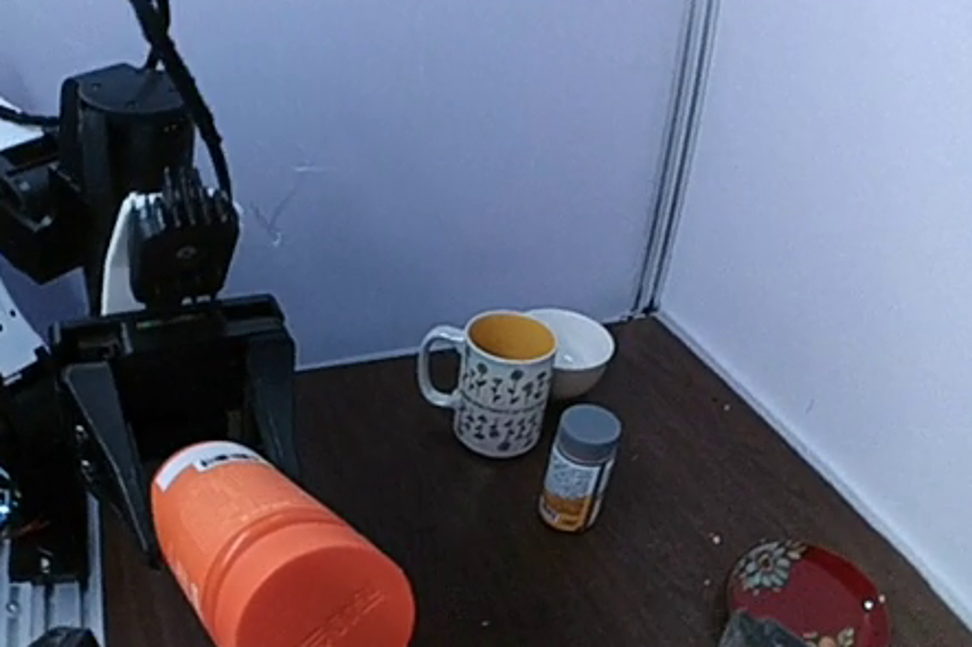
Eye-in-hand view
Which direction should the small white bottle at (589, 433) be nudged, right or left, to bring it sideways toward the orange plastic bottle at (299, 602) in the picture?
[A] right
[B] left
[B] left
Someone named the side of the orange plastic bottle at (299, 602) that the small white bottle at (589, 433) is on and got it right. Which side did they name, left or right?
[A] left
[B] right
[B] right
